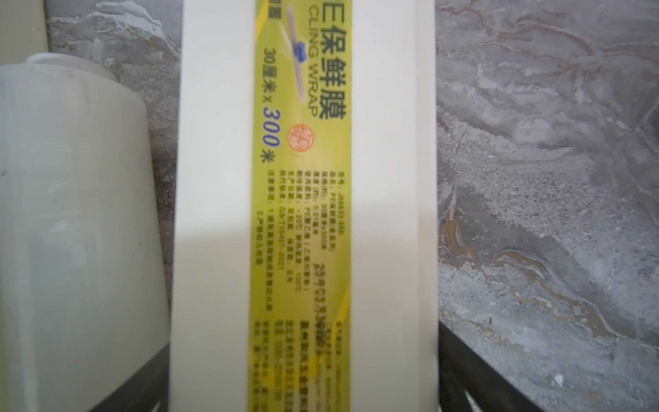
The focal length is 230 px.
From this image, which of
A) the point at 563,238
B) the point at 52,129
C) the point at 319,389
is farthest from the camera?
the point at 563,238

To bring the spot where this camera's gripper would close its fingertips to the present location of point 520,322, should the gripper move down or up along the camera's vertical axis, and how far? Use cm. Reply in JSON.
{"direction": "down", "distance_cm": 2.4}

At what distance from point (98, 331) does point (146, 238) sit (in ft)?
0.16

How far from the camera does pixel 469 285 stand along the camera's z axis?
0.16m

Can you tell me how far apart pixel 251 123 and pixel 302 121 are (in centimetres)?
1.6

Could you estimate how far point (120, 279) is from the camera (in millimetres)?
126

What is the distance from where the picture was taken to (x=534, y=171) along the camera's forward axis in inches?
6.17

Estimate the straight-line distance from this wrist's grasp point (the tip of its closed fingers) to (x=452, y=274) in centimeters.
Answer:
11.3

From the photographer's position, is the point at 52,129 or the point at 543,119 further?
the point at 543,119

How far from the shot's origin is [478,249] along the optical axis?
15.8cm

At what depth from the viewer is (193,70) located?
72 mm

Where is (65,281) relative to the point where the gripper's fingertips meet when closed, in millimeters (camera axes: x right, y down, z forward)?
(-129, -13, 23)

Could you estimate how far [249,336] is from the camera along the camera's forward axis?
67mm

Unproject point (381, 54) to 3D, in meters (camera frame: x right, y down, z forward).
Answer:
(0.021, -0.045, 0.075)

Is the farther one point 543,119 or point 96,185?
point 543,119

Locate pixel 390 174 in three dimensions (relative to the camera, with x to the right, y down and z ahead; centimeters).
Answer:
(2.3, -0.8, 7.2)

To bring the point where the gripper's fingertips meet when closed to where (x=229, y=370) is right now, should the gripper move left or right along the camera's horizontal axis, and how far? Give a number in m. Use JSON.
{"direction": "left", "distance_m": 0.025}

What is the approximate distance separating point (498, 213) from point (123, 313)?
0.779ft

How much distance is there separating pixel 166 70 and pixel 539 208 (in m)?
0.29

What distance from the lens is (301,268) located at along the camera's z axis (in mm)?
69

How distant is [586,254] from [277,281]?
209 mm

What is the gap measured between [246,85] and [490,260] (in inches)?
7.03

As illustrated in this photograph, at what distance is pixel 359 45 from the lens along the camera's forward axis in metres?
0.07

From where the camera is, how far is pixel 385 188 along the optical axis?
72 millimetres

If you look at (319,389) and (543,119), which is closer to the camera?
(319,389)

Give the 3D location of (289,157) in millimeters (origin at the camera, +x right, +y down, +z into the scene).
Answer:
(-8, -13, 71)

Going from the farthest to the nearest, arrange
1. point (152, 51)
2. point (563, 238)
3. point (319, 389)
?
1. point (152, 51)
2. point (563, 238)
3. point (319, 389)
